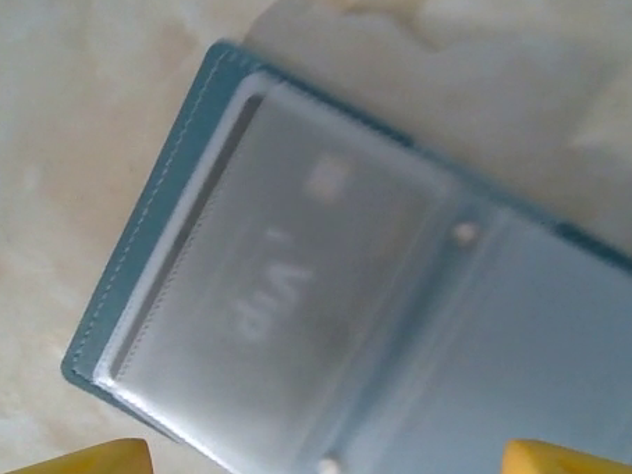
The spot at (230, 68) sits 14 centimetres from the camera.
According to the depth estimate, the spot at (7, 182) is 16 centimetres from the camera.
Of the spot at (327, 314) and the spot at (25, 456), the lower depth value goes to the spot at (327, 314).
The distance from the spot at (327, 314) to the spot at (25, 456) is 10 centimetres.
